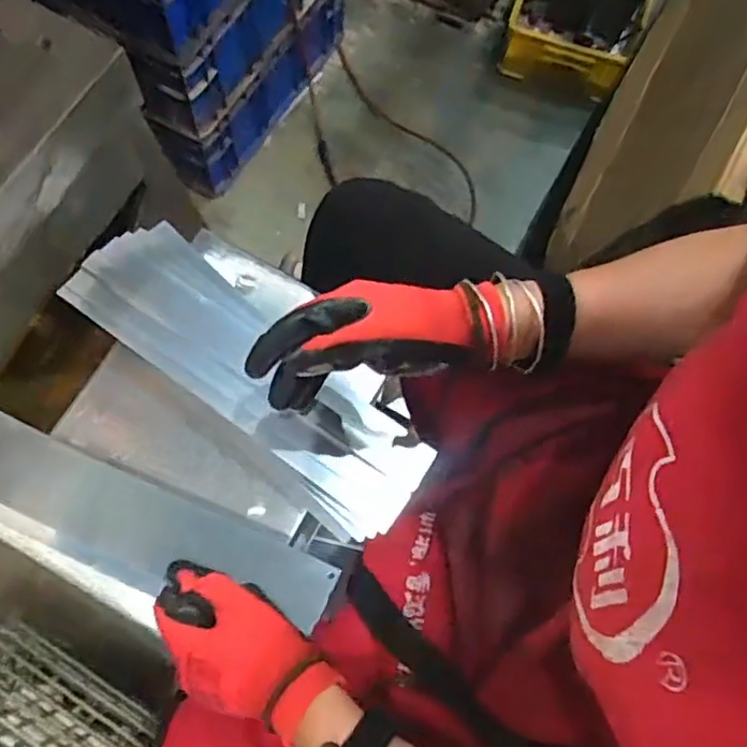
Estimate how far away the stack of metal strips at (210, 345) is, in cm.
55.1
